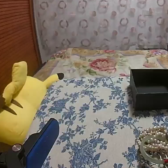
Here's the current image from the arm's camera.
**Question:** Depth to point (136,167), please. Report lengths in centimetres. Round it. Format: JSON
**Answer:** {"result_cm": 20}

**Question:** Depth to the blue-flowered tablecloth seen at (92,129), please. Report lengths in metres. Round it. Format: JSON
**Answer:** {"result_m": 0.30}

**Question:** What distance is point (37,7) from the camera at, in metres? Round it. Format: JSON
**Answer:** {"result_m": 1.93}

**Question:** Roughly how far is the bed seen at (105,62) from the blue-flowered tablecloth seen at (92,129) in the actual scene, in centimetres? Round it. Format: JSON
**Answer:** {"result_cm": 105}

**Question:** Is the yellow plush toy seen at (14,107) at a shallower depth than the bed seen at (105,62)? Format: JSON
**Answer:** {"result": true}

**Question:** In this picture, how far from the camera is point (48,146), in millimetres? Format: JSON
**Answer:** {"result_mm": 96}

